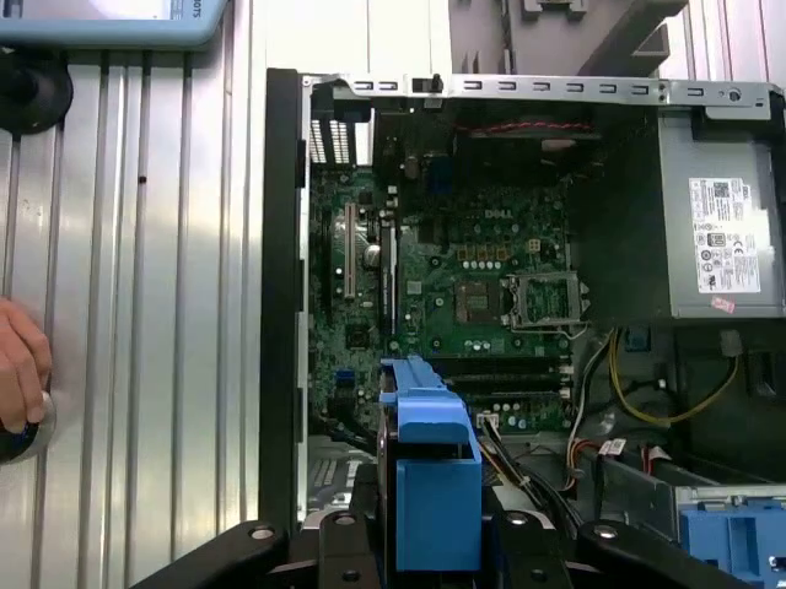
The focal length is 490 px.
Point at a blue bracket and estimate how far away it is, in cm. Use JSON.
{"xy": [437, 491], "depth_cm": 11.9}
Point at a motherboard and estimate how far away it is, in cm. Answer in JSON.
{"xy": [437, 270], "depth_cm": 45.2}
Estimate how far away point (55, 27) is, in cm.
44.8
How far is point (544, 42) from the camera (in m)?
0.491
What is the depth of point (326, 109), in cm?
34.2
